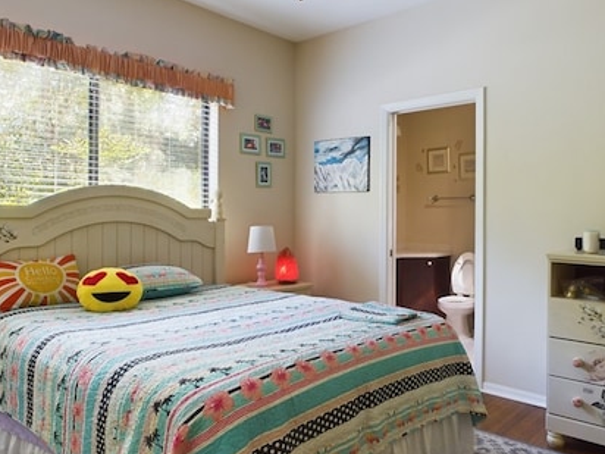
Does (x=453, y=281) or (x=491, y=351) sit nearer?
(x=491, y=351)

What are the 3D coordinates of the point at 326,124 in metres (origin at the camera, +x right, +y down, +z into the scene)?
(0.22, -0.89, 4.17)

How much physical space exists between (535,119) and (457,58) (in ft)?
2.38

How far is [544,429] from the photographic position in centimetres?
264

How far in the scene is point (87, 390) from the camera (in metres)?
1.68

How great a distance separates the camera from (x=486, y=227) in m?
3.16

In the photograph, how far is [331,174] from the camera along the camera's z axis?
4125mm

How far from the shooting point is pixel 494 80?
310 cm

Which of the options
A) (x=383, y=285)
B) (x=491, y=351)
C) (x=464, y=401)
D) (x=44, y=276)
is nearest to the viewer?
(x=464, y=401)

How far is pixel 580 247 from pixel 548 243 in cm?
38

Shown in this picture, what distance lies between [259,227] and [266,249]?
23cm

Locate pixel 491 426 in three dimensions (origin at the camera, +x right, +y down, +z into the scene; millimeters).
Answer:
(1070, 1123, 2711)

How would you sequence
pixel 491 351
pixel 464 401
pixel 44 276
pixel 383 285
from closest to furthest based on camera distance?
1. pixel 464 401
2. pixel 44 276
3. pixel 491 351
4. pixel 383 285

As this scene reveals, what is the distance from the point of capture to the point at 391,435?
5.97 feet

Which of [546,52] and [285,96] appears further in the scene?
[285,96]

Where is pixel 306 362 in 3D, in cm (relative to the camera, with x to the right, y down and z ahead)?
(2, 45, 165)

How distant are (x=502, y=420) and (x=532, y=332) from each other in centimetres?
57

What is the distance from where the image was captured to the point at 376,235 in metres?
3.84

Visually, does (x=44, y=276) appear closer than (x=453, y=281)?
Yes

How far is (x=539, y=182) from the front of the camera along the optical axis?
115 inches

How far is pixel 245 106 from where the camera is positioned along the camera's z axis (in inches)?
158

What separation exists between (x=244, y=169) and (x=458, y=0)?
2049 mm

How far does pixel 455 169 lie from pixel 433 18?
73.4 inches
